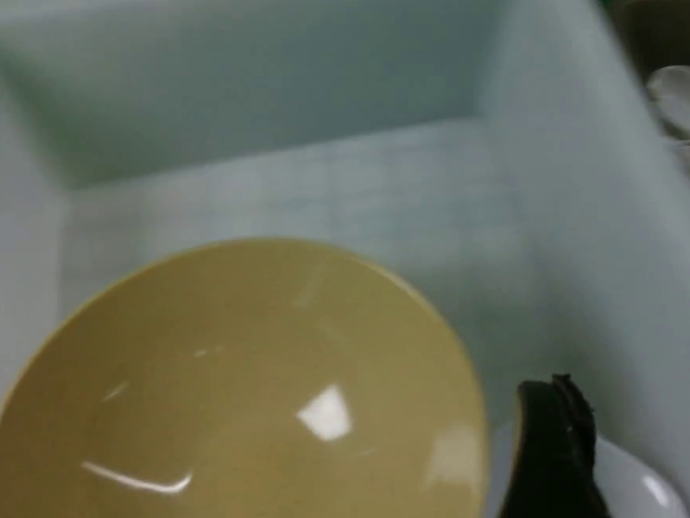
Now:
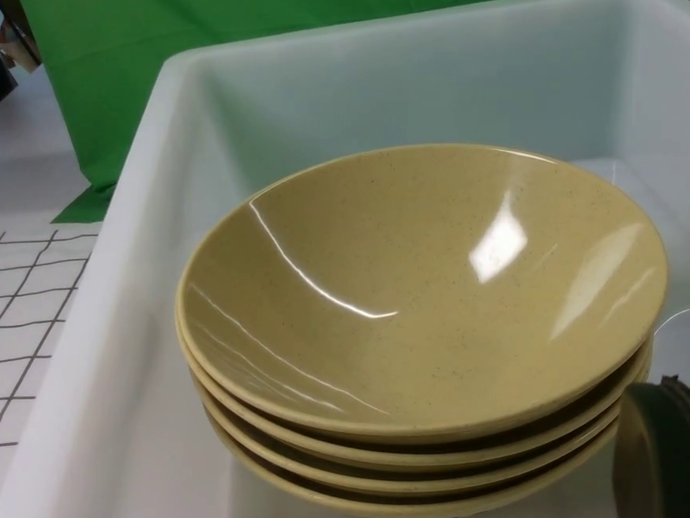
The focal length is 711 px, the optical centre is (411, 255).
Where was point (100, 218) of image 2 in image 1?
out of view
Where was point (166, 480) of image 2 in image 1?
out of view
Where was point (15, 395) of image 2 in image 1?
out of view
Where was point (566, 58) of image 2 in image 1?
[441, 25]
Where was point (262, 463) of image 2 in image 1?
out of view
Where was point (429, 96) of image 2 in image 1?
[278, 63]
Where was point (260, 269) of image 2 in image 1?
[75, 418]
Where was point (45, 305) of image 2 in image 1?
out of view
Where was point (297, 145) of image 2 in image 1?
[117, 113]
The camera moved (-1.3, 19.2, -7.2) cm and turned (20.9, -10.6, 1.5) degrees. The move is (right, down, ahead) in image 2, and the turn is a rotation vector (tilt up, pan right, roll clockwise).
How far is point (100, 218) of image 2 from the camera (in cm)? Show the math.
Match in image 1: out of view, so can't triangulate
Depth ~ 66.0 cm
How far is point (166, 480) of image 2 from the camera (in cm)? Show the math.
Match in image 1: out of view, so can't triangulate
Depth ~ 30.7 cm
